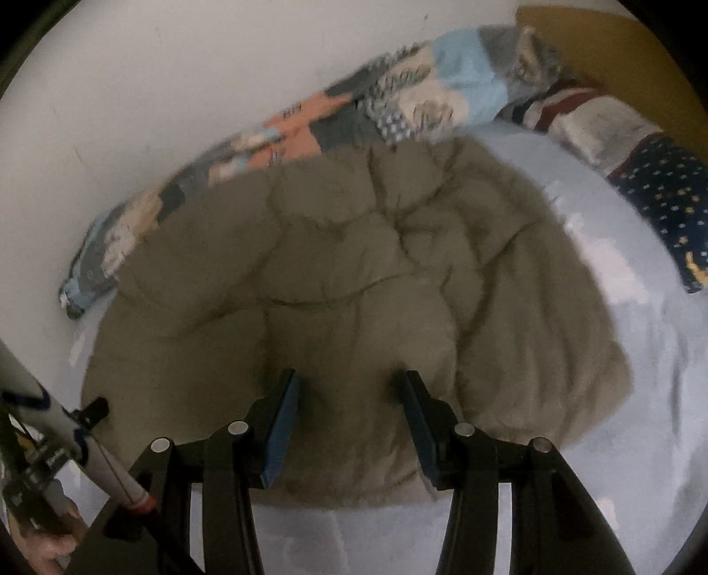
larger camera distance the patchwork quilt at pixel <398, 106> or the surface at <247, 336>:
The patchwork quilt at pixel <398, 106>
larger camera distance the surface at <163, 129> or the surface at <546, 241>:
The surface at <163, 129>
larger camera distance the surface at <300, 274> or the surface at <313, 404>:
The surface at <300, 274>
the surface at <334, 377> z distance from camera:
5.1 in
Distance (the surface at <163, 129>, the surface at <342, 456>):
47.4 in
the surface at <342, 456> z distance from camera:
4.4 in
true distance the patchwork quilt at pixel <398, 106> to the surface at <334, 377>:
20.6 in
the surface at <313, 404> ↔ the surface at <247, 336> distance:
2.2 in
